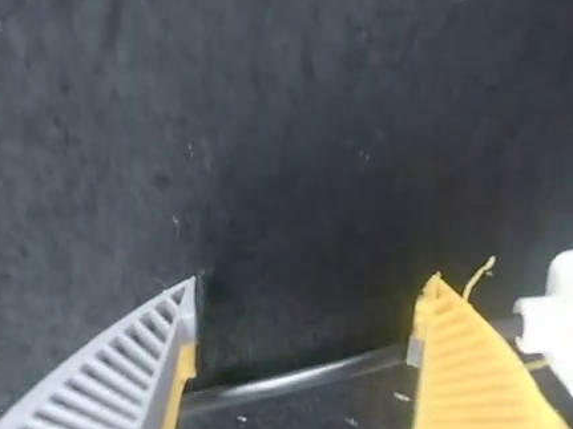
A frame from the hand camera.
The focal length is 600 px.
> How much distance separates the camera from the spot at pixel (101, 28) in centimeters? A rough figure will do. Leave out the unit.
11
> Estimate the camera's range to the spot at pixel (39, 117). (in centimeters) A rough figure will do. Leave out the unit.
11
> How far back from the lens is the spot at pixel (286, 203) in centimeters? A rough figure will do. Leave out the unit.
12
